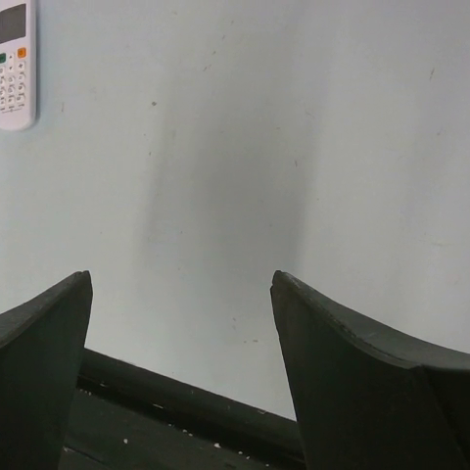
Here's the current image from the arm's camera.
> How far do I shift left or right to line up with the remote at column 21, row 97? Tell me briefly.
Looks like 17.6cm to the left.
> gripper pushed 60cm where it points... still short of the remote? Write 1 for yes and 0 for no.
0
